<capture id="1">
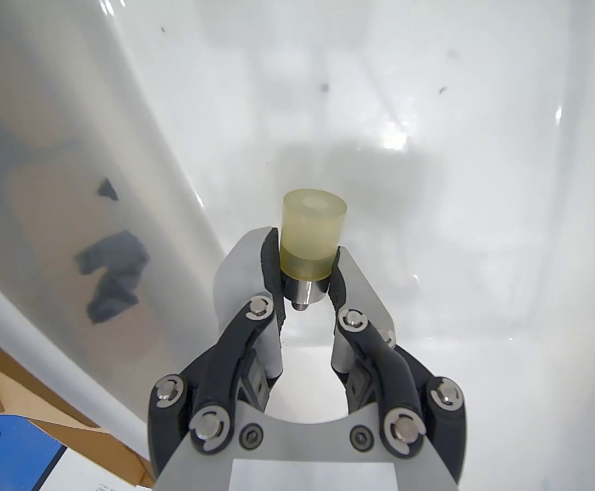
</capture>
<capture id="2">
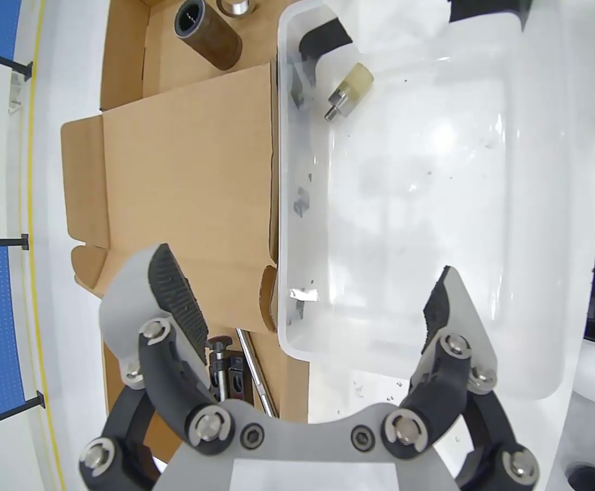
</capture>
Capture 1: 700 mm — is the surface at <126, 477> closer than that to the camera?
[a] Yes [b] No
[a]
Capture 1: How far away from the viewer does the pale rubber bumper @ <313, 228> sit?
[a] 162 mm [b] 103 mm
[b]
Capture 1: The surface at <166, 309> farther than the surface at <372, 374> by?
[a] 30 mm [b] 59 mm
[b]
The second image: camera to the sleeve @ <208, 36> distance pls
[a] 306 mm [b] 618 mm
[a]
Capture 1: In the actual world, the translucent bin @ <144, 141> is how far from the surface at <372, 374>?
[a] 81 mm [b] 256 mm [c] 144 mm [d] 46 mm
[c]
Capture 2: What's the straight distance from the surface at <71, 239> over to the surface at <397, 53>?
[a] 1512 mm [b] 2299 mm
[b]
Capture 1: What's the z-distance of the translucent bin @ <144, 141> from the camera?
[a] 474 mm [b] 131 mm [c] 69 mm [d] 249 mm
[b]
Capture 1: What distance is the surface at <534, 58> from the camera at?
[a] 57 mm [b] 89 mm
[b]
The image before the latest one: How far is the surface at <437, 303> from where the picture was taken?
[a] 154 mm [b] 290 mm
[a]
